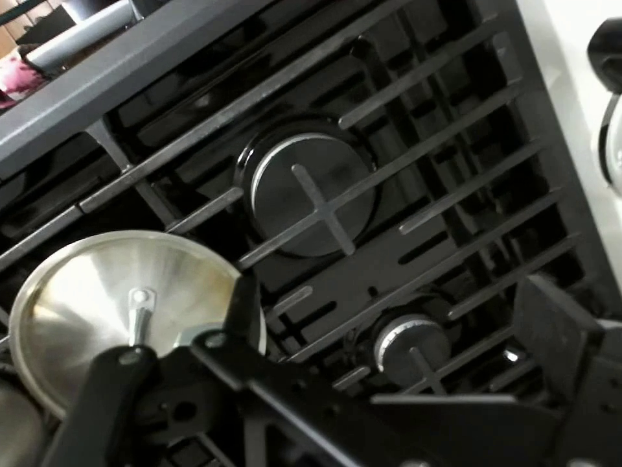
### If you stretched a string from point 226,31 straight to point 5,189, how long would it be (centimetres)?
20.8 cm.

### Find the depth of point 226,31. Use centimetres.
31.7 cm.

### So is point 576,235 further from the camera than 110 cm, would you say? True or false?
False.

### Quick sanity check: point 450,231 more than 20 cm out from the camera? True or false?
True.

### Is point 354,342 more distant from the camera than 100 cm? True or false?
False.

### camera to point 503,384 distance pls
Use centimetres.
48.0 cm.

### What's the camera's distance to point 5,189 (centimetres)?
35.8 cm.

